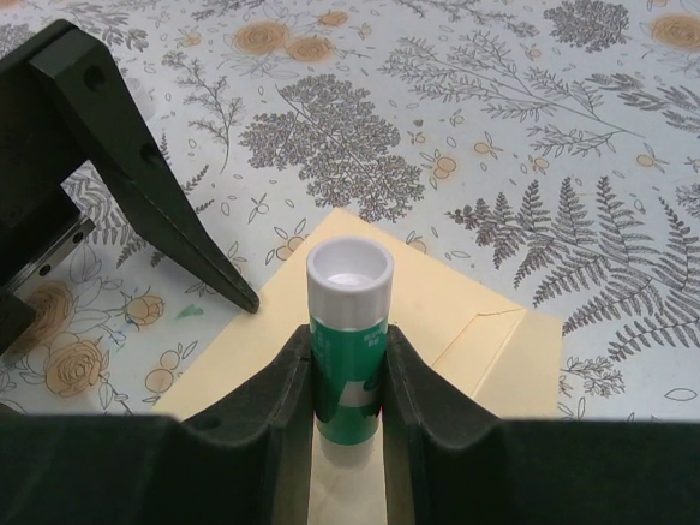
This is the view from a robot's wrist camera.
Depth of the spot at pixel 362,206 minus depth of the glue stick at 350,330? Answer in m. ~0.147 metres
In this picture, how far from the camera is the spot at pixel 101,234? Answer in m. ~0.257 metres
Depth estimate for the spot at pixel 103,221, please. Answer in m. ~0.262 metres
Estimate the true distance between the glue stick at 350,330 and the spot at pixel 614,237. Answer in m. ~0.183 metres
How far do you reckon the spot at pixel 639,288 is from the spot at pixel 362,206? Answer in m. ~0.140 metres
